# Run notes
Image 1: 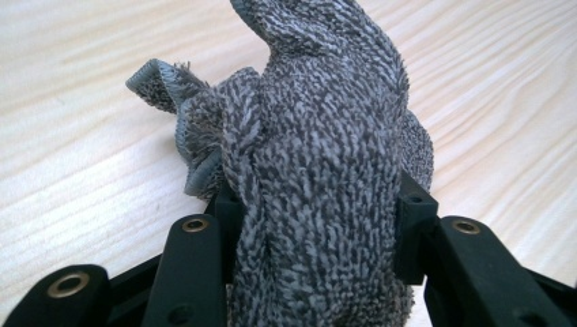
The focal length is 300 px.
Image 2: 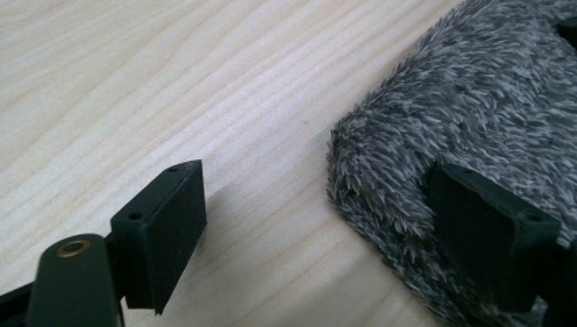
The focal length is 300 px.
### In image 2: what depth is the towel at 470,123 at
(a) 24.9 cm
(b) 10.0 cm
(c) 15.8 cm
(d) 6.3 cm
(b) 10.0 cm

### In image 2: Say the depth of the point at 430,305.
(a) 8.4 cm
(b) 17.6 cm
(a) 8.4 cm

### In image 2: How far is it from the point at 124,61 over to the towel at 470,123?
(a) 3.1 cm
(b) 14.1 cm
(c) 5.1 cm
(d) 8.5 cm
(b) 14.1 cm

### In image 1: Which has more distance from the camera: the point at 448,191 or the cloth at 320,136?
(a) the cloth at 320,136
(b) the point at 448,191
(b) the point at 448,191

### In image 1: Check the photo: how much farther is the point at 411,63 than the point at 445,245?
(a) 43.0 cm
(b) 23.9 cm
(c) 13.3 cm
(c) 13.3 cm

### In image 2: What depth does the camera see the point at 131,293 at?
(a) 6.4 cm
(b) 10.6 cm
(a) 6.4 cm

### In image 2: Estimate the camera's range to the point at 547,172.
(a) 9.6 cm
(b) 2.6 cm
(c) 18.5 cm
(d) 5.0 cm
(a) 9.6 cm

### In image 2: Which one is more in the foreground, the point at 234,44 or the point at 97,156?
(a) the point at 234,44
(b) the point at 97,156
(b) the point at 97,156

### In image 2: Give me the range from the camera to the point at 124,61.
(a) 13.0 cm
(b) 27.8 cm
(a) 13.0 cm

